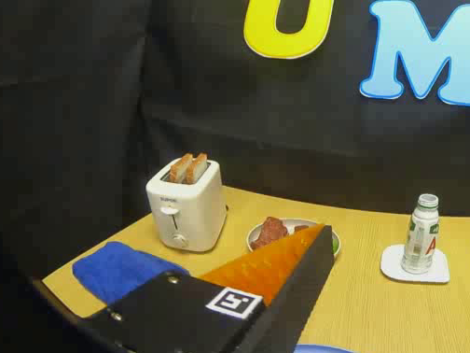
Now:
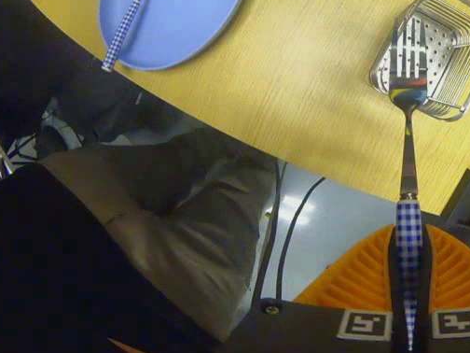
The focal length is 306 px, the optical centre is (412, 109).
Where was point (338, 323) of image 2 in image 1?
on the gripper
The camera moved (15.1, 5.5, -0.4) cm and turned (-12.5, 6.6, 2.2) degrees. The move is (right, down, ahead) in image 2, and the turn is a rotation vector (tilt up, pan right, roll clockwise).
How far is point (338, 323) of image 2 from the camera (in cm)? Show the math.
In image 1: it moves with the camera, so can't triangulate
Depth ≈ 5.8 cm
